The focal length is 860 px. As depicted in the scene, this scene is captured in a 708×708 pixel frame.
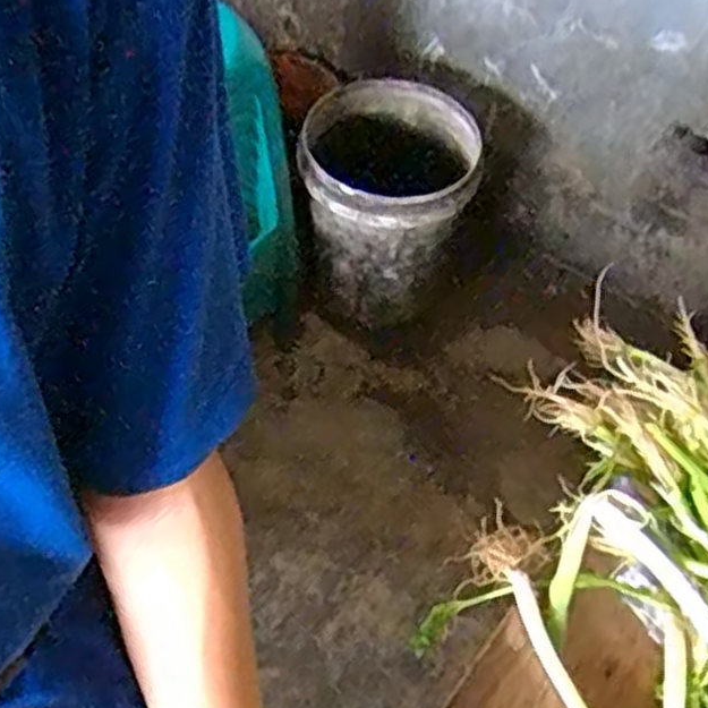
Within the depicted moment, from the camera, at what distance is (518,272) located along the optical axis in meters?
1.75

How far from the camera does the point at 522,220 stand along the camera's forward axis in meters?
1.69

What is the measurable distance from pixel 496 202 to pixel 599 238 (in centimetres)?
20.6

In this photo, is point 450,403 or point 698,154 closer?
point 698,154

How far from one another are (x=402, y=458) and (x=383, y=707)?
1.352 ft

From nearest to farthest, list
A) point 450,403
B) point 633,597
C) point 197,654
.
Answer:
point 197,654 < point 633,597 < point 450,403

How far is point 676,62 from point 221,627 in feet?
3.85

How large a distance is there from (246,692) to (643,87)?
119.4cm

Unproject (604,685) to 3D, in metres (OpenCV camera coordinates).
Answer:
(0.160, 0.213, 0.551)

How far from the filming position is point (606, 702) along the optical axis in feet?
1.79

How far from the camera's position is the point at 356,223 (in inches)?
53.96

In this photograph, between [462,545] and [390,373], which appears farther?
[390,373]

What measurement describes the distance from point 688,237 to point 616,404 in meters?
0.96

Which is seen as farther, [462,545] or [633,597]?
[462,545]

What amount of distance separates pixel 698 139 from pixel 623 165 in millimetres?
148

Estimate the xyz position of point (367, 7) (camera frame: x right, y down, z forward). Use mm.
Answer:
(24, -617, 1547)

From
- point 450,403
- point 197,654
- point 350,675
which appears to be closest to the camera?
point 197,654

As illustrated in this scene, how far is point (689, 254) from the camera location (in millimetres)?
1503

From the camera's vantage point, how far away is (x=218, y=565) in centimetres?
38.0

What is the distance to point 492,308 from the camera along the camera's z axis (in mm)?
1616

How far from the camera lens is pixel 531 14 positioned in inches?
53.88

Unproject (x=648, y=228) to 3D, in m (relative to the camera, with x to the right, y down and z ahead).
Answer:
(0.521, -0.222, 1.542)

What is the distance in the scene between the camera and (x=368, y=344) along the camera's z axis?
1.60m
